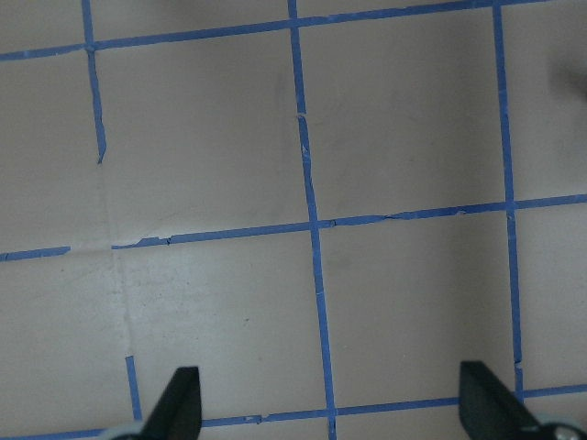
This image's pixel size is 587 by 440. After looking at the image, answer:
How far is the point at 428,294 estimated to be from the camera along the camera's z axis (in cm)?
53.1

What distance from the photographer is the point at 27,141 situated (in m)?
0.523

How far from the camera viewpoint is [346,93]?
51.2 centimetres

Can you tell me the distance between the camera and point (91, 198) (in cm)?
52.8

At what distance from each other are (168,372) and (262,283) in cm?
16.8

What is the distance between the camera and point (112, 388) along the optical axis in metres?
0.548

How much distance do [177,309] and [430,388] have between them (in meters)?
0.336

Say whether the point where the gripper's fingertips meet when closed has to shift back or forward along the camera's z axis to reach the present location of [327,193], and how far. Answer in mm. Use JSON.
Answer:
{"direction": "forward", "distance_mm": 363}

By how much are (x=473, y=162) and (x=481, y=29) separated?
0.157 m

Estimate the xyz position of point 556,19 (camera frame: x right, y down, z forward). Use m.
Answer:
(0.309, -0.237, 0.501)

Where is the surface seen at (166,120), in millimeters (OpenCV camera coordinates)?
(-156, -121, 518)

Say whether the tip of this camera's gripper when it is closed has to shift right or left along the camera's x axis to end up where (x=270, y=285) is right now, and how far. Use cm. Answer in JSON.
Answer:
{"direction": "left", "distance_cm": 4.3}

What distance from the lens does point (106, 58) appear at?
51.3 cm

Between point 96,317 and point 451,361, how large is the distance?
0.452 meters

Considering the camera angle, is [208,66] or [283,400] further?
[283,400]

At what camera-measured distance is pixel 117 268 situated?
1.754 ft

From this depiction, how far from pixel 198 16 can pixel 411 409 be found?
0.553m

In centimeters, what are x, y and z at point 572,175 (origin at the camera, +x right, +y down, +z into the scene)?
(33.7, -5.4, 51.6)

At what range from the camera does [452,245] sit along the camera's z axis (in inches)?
20.69

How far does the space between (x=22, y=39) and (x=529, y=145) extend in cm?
62.6

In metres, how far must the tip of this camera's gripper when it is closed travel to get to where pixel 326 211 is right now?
0.372

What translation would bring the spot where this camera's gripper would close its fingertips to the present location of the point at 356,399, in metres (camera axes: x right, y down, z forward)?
(0.066, 0.171, 0.384)

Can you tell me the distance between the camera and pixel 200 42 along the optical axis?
1.672 ft

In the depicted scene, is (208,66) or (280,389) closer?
(208,66)
